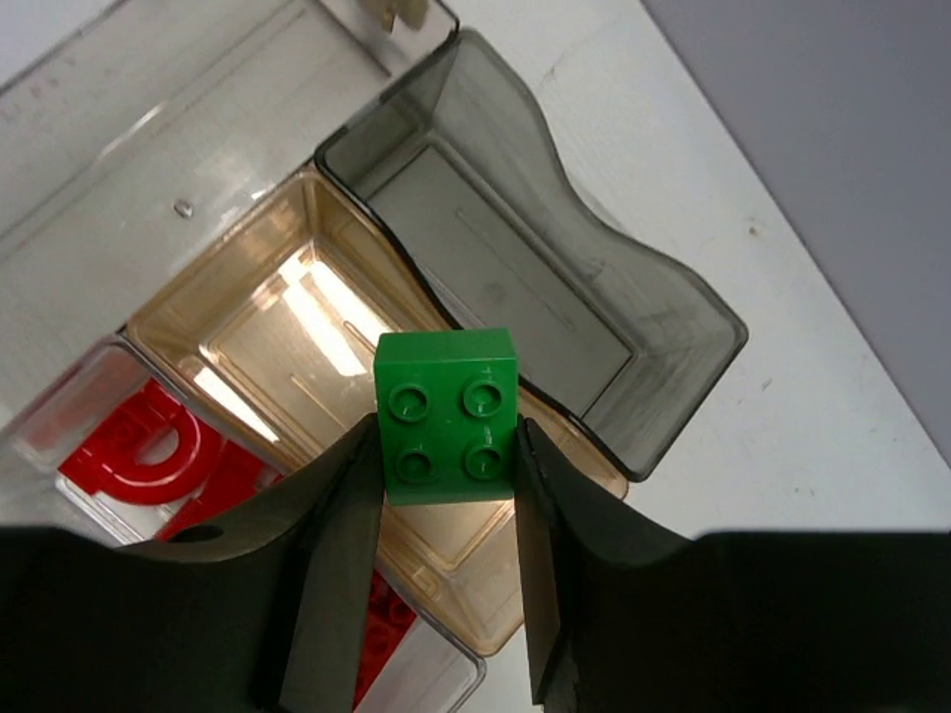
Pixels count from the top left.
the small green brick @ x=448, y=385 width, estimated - 3 cm
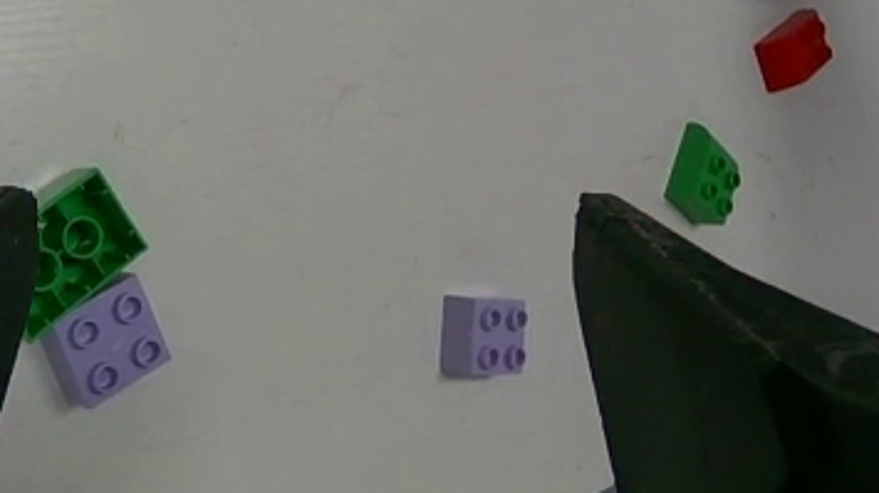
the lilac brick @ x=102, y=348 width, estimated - 3 cm
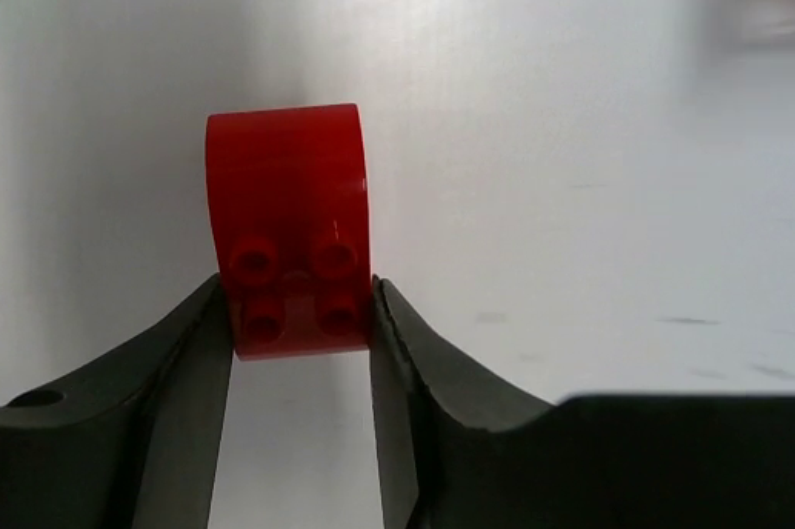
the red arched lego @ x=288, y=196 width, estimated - 3 cm
